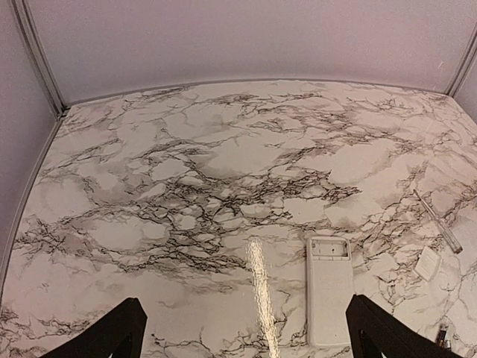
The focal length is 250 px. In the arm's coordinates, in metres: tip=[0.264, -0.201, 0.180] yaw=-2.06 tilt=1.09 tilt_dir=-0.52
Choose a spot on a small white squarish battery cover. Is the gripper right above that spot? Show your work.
Small white squarish battery cover: pixel (426, 268)
Spot straight below the gripper: (237, 339)
Gap right in the image ≈ 0.260 m
Gap up in the image ≈ 0.059 m
Image right, in the arm's axes = (cos(yaw), sin(yaw)) = (cos(-2.06), sin(-2.06)) = (-0.470, -0.883)
Image up, in the arm's axes = (-sin(yaw), cos(yaw)) = (0.883, -0.470)
Move = gap right × image right + gap up × image up = 0.260 × (-0.470, -0.883) + 0.059 × (0.883, -0.470) = (-0.070, -0.257) m
Goal = tip + move = (0.264, -0.201) + (-0.070, -0.257) = (0.194, -0.458) m
Distance to move = √((-0.070)² + (-0.257)²) = 0.266 m
Lined up (within 0.02 m)? 0.266 ≥ 0.02, so no
